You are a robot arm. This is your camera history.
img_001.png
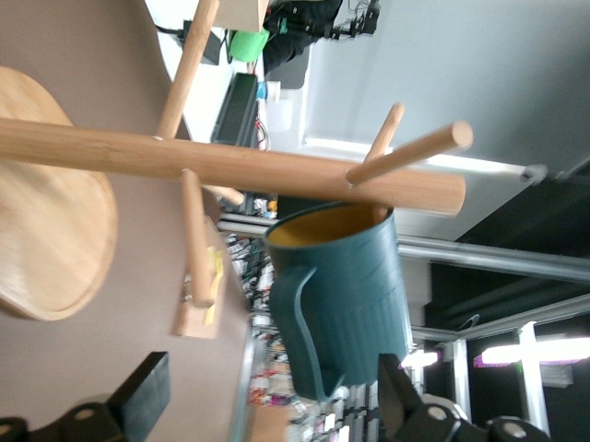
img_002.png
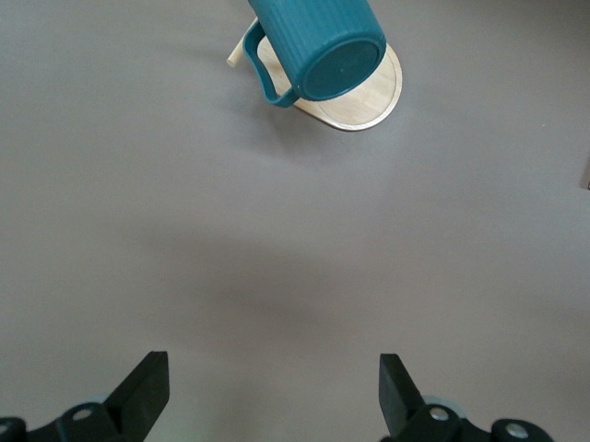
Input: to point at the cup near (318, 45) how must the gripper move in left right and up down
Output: right by 2.4 centimeters and up by 17.3 centimeters
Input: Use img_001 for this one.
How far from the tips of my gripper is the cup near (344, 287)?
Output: about 5.6 centimeters
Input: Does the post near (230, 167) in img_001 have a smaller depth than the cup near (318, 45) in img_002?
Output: yes
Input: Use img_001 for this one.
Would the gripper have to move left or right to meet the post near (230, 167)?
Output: left
